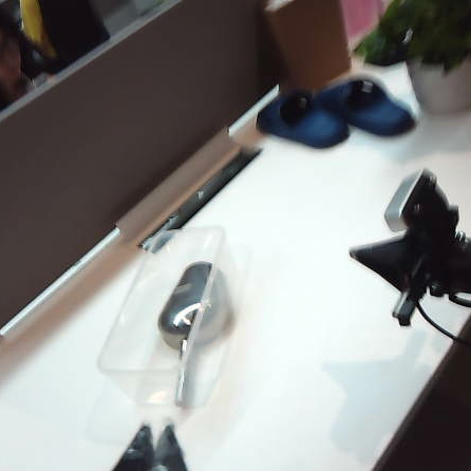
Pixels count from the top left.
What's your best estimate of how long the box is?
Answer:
33.0 centimetres.
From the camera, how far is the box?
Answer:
79.3 centimetres.
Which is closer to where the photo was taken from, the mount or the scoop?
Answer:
The mount.
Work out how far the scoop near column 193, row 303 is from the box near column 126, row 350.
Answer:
14.3 centimetres.
